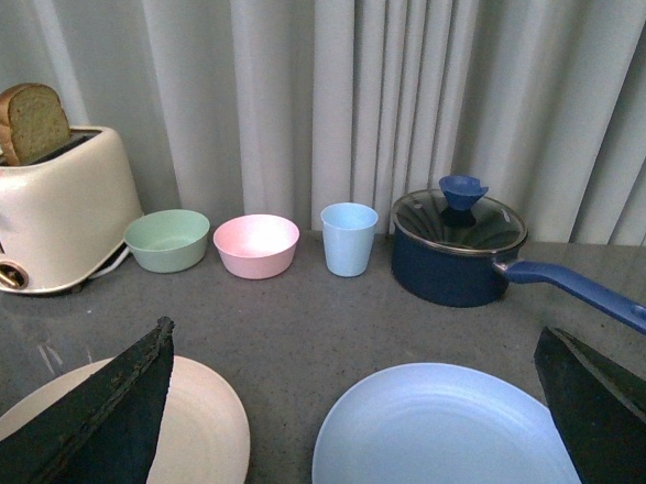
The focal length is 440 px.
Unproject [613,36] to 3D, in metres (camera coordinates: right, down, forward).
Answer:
(0.350, -0.248, 0.529)

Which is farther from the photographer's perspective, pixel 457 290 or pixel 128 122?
pixel 128 122

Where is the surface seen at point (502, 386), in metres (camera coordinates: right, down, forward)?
(0.168, 0.136, 0.411)

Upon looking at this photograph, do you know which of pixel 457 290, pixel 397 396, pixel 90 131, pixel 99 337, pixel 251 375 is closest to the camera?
pixel 397 396

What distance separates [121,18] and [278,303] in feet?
1.47

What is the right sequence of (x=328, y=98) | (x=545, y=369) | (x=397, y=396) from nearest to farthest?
(x=545, y=369) < (x=397, y=396) < (x=328, y=98)

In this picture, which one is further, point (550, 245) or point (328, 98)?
point (550, 245)

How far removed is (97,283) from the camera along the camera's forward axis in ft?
1.90

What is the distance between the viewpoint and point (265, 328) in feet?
1.69

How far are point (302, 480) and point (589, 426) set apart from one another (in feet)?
1.07

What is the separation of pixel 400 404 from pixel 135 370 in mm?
367

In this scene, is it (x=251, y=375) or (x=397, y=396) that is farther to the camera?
(x=251, y=375)

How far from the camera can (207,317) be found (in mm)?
528

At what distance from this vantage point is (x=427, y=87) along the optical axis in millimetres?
571

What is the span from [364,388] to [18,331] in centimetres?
40.4

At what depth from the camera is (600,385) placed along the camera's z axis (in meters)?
0.08

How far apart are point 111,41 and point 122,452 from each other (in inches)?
26.77

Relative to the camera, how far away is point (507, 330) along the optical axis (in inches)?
20.44

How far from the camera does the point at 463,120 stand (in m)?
0.62

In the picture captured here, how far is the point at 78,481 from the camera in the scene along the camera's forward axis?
65 millimetres

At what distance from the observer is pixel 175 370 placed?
415 mm

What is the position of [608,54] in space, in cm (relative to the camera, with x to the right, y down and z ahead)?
(35.1, -23.1, 54.0)

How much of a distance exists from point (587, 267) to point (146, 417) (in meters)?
0.70
